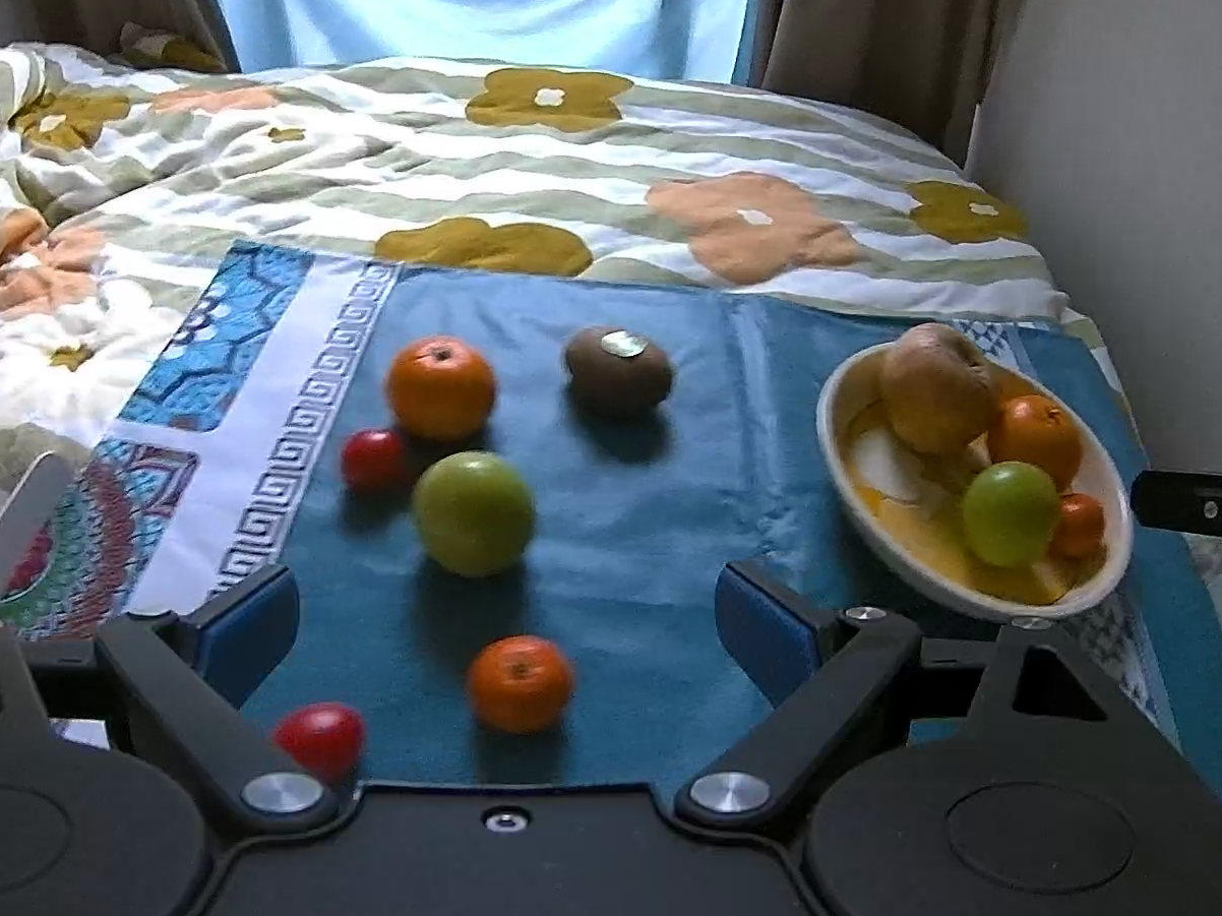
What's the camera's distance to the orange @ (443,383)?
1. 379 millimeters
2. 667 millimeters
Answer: 1.
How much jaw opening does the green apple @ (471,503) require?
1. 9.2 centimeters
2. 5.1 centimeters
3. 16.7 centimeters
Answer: 2.
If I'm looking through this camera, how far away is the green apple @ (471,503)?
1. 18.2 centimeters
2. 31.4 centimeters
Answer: 2.
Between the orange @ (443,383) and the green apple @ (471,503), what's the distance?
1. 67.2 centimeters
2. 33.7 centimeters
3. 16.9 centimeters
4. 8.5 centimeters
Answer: 4.
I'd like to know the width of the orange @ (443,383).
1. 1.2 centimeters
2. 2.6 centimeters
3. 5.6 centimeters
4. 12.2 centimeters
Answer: 3.
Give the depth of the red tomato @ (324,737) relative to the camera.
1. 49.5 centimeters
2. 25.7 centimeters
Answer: 2.
